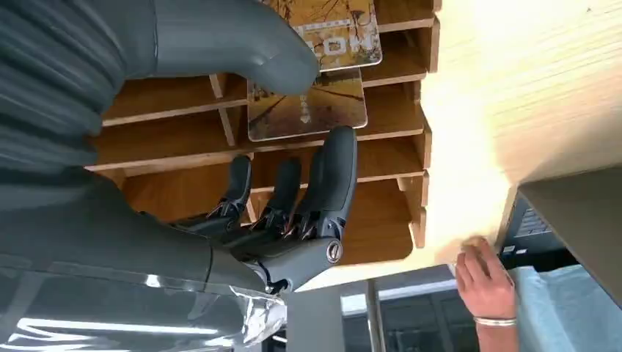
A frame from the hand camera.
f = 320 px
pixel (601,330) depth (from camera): 46.8 centimetres
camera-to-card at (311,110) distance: 15.5 centimetres
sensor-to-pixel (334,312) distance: 114.9 centimetres
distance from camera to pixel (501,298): 47.5 centimetres
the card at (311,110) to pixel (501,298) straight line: 48.1 centimetres
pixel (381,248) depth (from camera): 24.2 centimetres
